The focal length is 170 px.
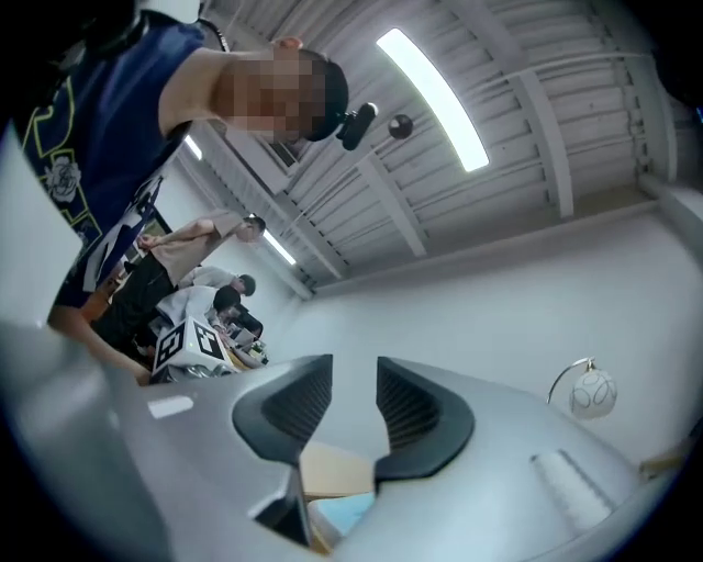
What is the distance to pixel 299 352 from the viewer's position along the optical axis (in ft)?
8.132

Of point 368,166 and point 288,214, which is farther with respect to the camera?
point 288,214

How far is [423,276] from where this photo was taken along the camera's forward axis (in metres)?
2.031

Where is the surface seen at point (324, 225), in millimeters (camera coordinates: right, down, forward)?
(-546, -967, 2981)

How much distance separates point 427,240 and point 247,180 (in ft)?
12.082

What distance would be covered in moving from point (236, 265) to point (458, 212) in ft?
14.807

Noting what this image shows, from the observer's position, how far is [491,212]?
155.9 centimetres

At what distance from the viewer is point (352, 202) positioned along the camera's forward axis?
238.0 cm

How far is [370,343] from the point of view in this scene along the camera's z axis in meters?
1.771

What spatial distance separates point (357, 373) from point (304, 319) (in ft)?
6.523

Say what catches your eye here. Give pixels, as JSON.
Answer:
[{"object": "pack", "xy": [346, 510]}]

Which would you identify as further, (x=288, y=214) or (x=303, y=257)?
(x=303, y=257)

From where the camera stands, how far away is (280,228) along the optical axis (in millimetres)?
3548

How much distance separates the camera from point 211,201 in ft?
10.231

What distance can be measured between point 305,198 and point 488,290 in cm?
290.7

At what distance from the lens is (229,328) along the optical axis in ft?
4.898

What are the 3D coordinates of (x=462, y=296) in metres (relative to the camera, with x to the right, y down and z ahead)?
(1.058, 0.190, 1.432)

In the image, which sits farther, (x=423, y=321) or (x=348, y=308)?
(x=348, y=308)
